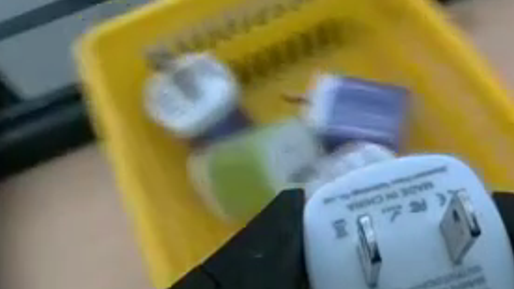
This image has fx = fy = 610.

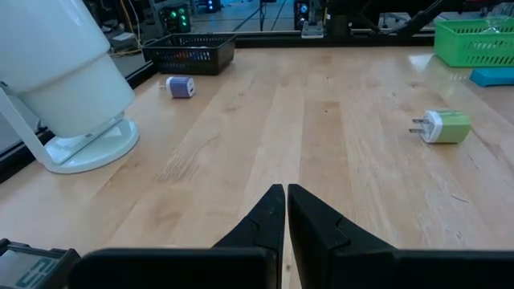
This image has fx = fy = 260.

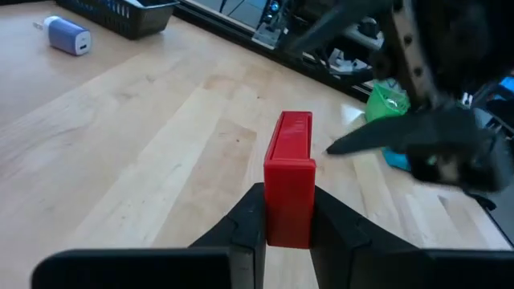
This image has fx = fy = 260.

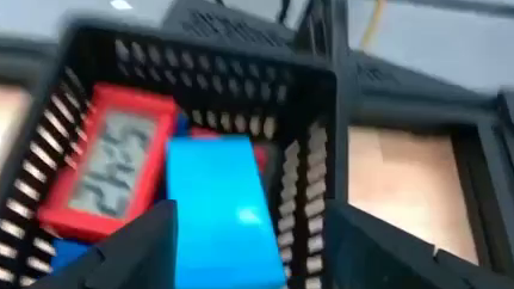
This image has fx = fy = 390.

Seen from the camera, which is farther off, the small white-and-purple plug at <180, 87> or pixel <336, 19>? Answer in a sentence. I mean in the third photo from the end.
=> That's pixel <336, 19>.
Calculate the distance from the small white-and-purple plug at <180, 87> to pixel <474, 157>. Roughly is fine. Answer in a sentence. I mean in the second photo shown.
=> That's roughly 37 centimetres.
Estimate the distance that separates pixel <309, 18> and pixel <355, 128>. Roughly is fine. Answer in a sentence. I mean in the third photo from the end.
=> That's roughly 46 centimetres.
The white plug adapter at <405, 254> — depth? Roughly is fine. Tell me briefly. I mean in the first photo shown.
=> Around 8 centimetres.
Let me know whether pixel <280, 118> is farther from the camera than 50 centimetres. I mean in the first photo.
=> No.
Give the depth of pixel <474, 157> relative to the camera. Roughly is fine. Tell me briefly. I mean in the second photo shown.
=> Maybe 25 centimetres.
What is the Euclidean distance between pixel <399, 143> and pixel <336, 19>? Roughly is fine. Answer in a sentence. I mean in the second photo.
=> I'd say 41 centimetres.
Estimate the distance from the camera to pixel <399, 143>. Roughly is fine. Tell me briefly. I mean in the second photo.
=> Close to 27 centimetres.
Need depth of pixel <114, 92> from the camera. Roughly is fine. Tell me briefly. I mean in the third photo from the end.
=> Around 26 centimetres.
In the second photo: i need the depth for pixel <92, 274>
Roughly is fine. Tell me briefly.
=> Roughly 4 centimetres.
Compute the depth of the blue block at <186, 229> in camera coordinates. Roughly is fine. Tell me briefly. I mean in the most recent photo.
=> 14 centimetres, roughly.
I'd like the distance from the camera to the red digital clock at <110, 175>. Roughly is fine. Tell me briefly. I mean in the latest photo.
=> 14 centimetres or so.
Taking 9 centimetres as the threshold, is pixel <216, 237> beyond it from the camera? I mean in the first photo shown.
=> Yes.
